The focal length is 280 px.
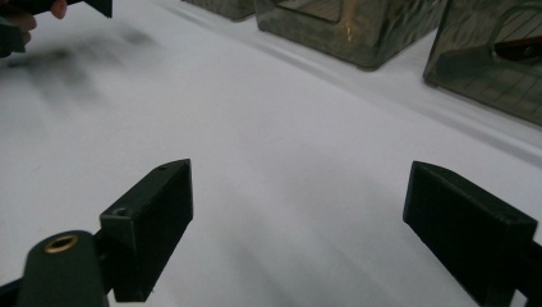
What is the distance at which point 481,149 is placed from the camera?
0.528ft

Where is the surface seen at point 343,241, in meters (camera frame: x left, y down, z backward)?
(-0.035, 0.042, -0.134)

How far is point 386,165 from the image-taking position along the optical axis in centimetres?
16.1

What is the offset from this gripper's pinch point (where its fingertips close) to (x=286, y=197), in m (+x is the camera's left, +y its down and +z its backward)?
(0.000, 0.018, -0.042)

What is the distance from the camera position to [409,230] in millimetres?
133

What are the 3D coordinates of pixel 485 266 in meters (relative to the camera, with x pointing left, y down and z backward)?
(-0.052, 0.028, -0.067)

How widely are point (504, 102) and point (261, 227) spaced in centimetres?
17.0

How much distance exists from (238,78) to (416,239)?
0.598ft

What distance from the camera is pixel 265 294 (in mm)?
122

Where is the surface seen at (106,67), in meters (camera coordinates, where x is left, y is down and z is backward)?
(0.172, -0.091, -0.290)

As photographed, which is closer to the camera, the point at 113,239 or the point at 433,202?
the point at 113,239

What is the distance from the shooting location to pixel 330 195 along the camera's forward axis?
152 mm

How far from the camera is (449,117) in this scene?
181 mm

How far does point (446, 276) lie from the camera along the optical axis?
4.64 inches

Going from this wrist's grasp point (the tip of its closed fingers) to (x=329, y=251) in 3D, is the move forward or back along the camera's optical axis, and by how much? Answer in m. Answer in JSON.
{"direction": "forward", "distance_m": 0.019}

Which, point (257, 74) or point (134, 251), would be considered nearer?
point (134, 251)

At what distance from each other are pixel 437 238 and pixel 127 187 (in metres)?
0.17

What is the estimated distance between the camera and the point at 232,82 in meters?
0.24

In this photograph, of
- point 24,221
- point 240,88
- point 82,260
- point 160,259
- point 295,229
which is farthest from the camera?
point 240,88

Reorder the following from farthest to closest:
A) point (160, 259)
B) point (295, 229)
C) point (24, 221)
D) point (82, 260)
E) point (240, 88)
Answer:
point (240, 88) → point (24, 221) → point (295, 229) → point (160, 259) → point (82, 260)

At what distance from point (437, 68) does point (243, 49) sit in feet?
0.57

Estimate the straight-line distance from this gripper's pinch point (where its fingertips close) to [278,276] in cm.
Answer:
5.2

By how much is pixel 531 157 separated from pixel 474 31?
0.264 feet

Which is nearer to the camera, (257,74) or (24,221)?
(24,221)

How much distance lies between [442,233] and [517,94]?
143 mm

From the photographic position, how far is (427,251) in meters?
0.13

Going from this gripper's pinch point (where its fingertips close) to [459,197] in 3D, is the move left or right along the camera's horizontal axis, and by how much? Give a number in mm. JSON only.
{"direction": "right", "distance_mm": 42}
